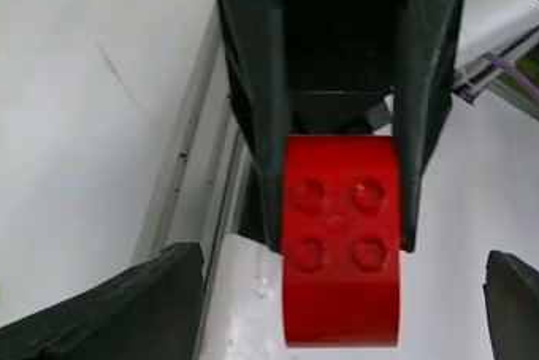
**Question:** From this photo, how wide is the red brick?
Options: 3 cm | 2 cm
**Answer:** 3 cm

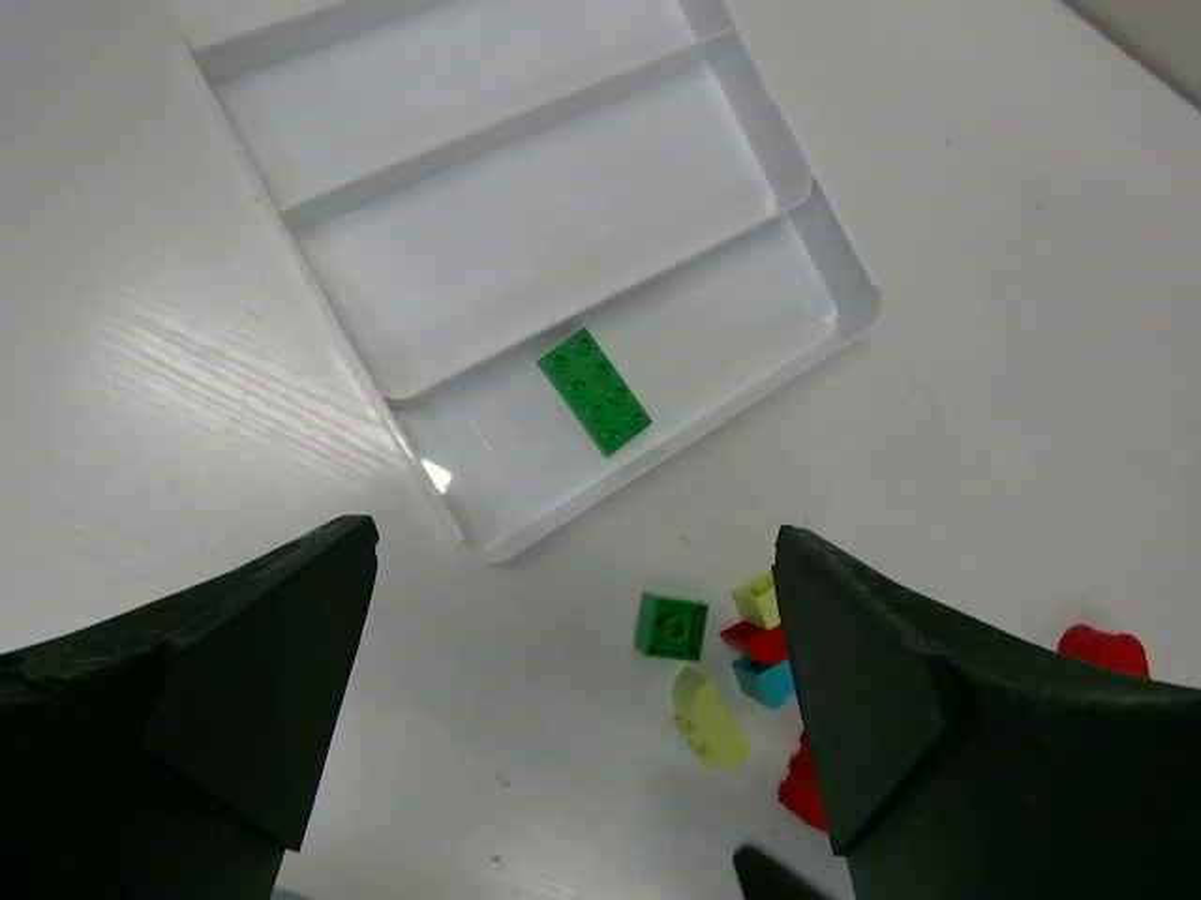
**Question:** From this photo, how wide is the green square?
Options: 8 cm | 4 cm | 5 cm
**Answer:** 4 cm

